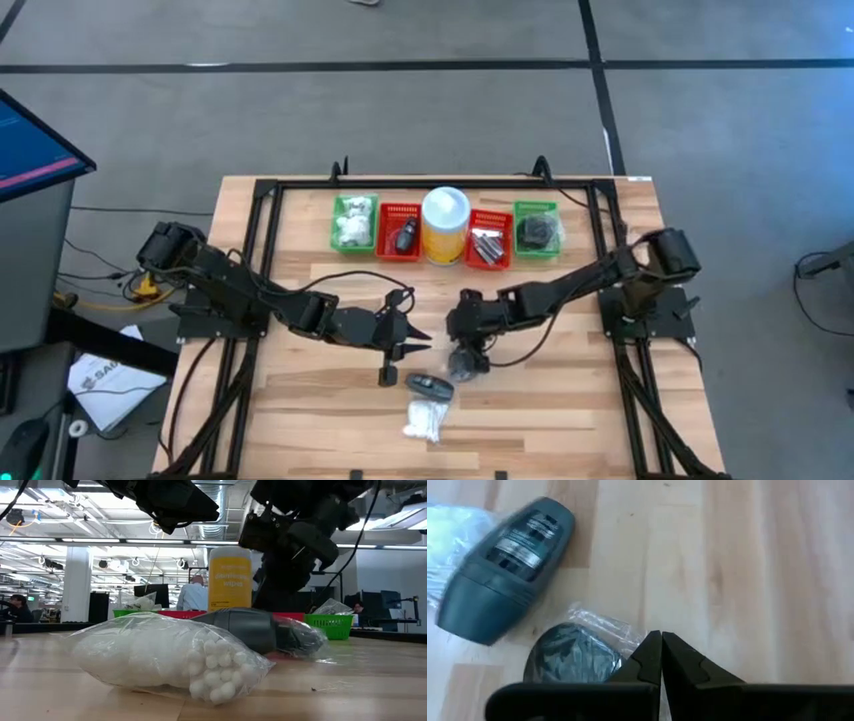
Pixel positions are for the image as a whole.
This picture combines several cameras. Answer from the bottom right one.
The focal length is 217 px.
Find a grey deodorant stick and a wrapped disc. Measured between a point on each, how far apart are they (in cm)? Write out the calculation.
Grey deodorant stick: at (502, 580), depth ≈ 12.4 cm
Wrapped disc: at (575, 662), depth ≈ 14.1 cm
Offset across the image ≈ 6.4 cm
Depth offset = 14.1 - 12.4 = 1.7 cm
Straight-line distance = sqrt(offset across the image^2 + depth offset^2) = sqrt(6.4^2 + 1.7^2) = 6.6 cm
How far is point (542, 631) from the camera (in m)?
0.154
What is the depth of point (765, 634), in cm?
14.2
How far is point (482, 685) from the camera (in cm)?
14.7
